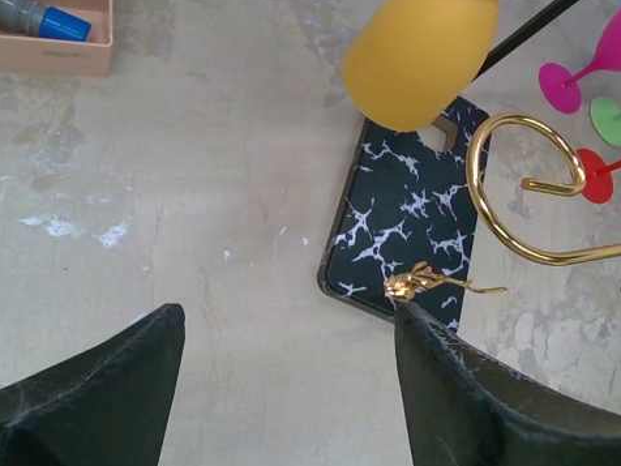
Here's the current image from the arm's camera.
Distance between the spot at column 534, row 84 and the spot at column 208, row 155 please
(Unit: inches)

17.5 in

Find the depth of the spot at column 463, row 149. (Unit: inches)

20.7 in

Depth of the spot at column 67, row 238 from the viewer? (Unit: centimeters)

36.6 cm

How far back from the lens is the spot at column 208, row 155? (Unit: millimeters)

429 mm

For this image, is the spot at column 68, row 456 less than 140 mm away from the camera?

yes

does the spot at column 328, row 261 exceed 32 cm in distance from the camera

yes

